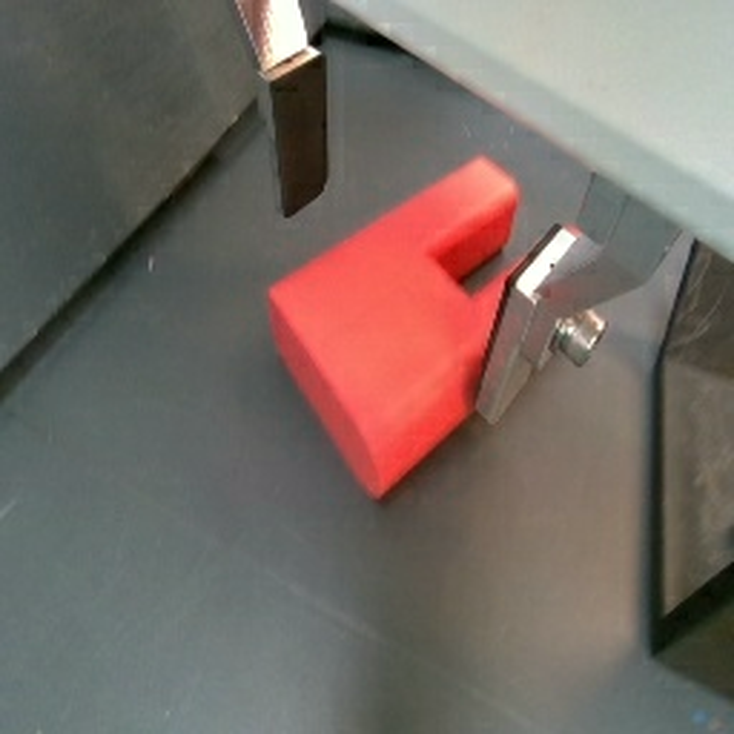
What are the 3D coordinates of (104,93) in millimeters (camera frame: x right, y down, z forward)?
(-107, -87, 187)

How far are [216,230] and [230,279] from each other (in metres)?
0.026

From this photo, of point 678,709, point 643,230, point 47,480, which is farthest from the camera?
point 47,480

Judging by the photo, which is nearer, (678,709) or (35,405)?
(678,709)

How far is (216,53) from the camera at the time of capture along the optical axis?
22.7 cm

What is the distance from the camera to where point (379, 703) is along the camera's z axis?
0.110 m

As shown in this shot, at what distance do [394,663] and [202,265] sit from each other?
0.139 metres

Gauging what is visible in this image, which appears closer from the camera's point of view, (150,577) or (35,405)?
(150,577)

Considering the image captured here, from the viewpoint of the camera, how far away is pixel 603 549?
0.128 m

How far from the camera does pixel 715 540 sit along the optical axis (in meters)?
0.122

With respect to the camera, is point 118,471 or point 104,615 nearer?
point 104,615

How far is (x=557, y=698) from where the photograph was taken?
0.361 feet

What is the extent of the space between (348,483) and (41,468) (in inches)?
3.89

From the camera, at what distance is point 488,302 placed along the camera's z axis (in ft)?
0.469

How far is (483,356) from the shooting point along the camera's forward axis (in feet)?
0.436

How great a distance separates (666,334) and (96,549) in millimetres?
193

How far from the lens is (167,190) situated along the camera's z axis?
20.2 centimetres

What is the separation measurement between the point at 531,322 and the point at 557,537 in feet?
0.173

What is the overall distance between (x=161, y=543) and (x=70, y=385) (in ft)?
0.208

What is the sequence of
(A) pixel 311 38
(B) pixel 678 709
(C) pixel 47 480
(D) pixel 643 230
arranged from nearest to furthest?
(D) pixel 643 230 → (B) pixel 678 709 → (C) pixel 47 480 → (A) pixel 311 38

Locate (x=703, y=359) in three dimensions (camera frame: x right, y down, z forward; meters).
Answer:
(0.116, -0.003, 0.150)

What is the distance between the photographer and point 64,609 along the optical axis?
122mm

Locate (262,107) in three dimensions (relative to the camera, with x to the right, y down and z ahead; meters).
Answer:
(-0.031, -0.064, 0.144)
